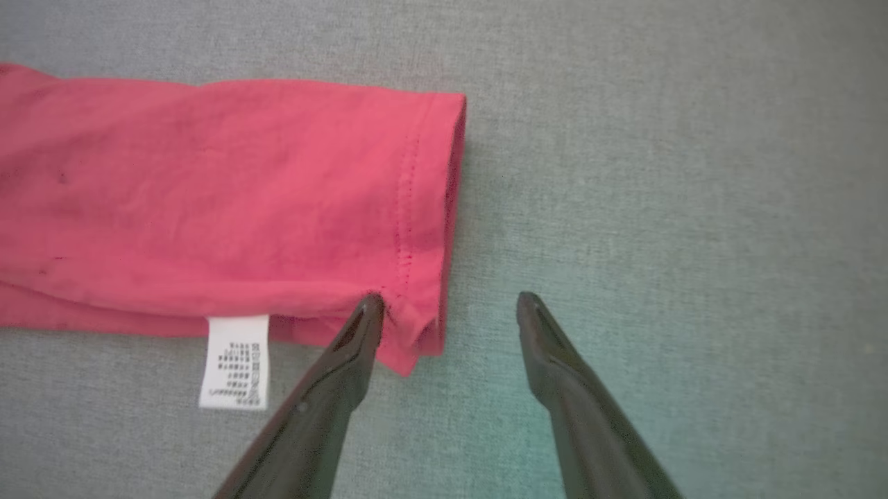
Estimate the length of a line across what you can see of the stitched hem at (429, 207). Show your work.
Real size: about 9.7 cm
Opposite edges: (415, 355), (441, 94)
Size in the image = sqrt((441 - 415)^2 + (355 - 94)^2) = 262 px
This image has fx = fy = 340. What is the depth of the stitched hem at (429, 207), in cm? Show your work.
Depth = focal length * real size / size in the image = 340 * 9.7 / 262 = 12.6 cm
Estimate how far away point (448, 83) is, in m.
0.15
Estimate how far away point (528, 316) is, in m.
0.10
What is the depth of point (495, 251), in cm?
14.0
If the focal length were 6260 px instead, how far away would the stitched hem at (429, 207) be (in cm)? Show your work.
Depth = focal length * real size / size in the image = 6260 * 9.7 / 262 = 231.8 cm
